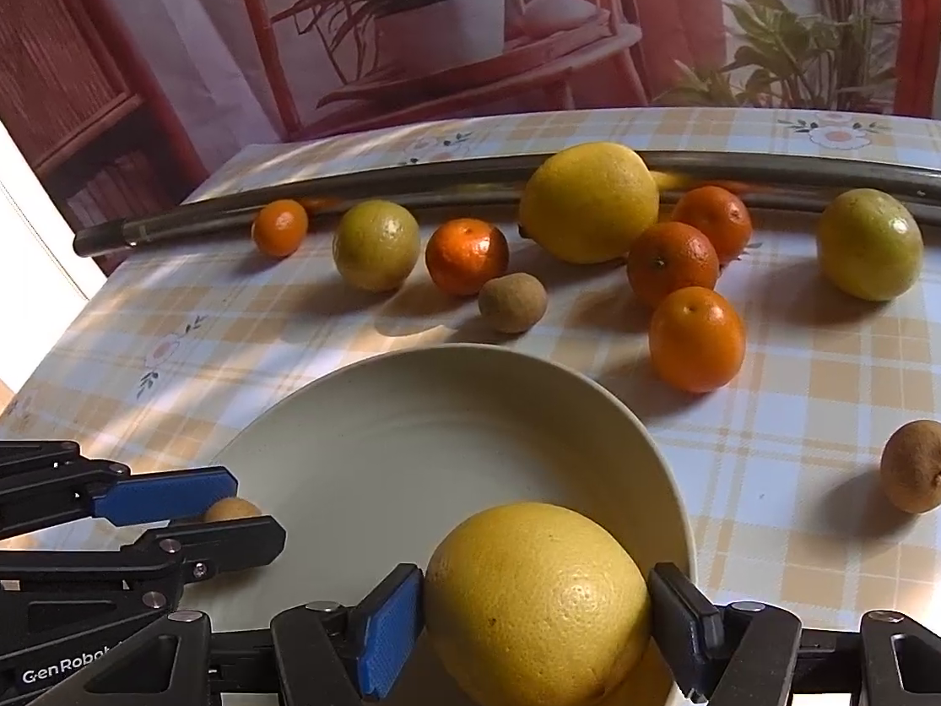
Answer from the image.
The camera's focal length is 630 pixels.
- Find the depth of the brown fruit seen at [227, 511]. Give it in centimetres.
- 20.8 centimetres
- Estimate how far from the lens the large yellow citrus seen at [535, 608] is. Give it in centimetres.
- 11.8 centimetres
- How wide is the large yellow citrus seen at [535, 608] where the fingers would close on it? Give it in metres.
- 0.045 metres
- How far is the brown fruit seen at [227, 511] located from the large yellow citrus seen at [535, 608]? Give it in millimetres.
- 144 millimetres
